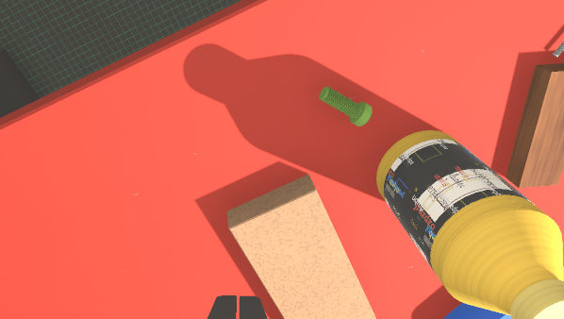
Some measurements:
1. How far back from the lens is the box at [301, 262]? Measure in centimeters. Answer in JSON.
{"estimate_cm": 34.1}
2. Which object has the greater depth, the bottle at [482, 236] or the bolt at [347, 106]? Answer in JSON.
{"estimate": "bolt"}
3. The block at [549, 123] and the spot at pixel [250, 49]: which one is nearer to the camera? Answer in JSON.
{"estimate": "spot at pixel [250, 49]"}
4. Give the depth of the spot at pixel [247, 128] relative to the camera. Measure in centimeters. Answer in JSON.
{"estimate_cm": 31.0}
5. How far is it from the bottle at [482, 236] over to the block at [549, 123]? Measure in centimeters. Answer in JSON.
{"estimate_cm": 13.4}
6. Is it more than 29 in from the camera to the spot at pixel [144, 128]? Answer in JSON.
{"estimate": false}
